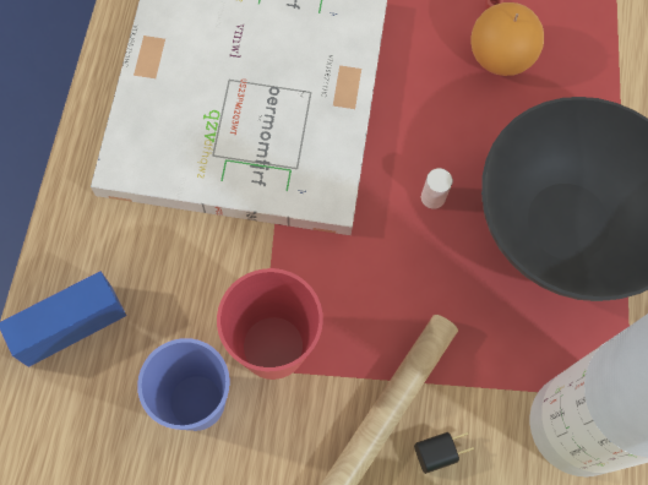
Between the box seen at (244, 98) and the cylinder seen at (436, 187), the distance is 0.198 m.
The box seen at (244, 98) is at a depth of 0.830 m.
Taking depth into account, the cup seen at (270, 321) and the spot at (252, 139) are 0.168 m apart.
